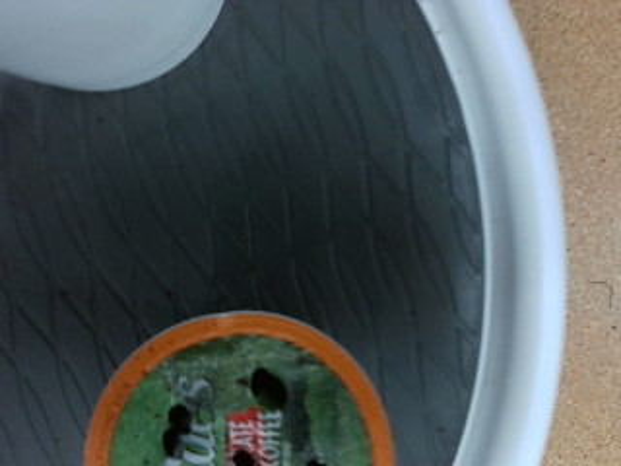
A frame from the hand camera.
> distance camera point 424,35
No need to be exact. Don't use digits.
Fourteen centimetres
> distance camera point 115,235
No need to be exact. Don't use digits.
Fourteen centimetres
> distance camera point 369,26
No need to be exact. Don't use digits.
Fourteen centimetres
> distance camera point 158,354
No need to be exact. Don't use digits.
Ten centimetres
